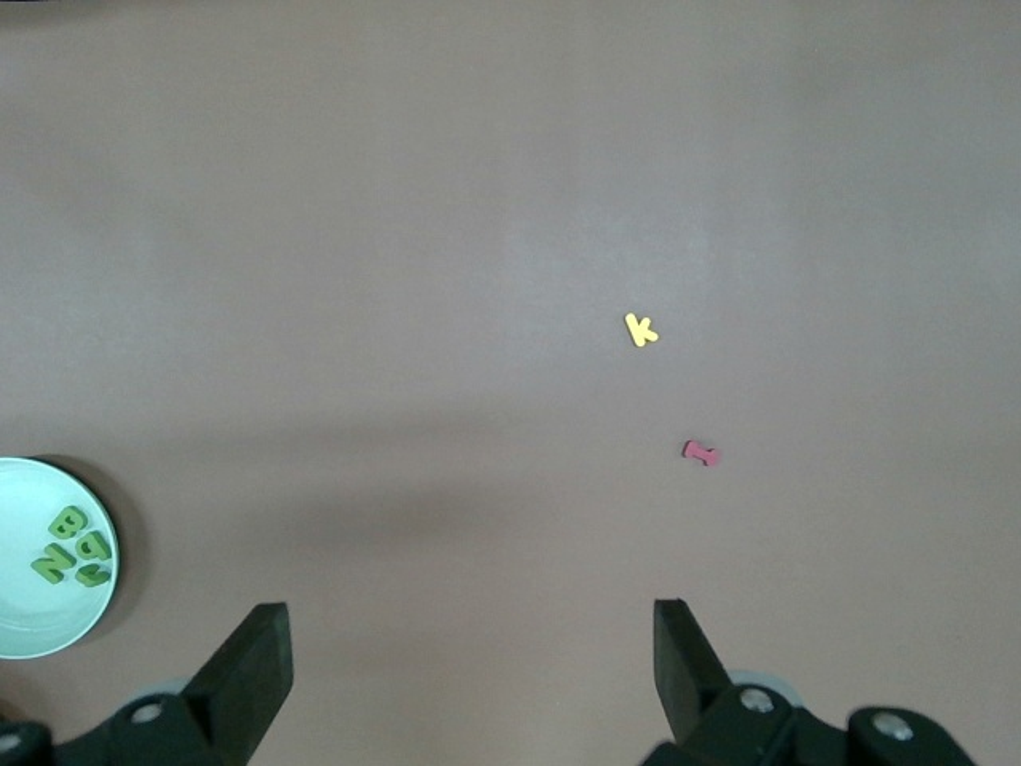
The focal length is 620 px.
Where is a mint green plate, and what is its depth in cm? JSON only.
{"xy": [58, 538], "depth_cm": 60.7}
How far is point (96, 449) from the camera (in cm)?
61.1
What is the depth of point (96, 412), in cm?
60.9
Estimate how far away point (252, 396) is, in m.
0.608
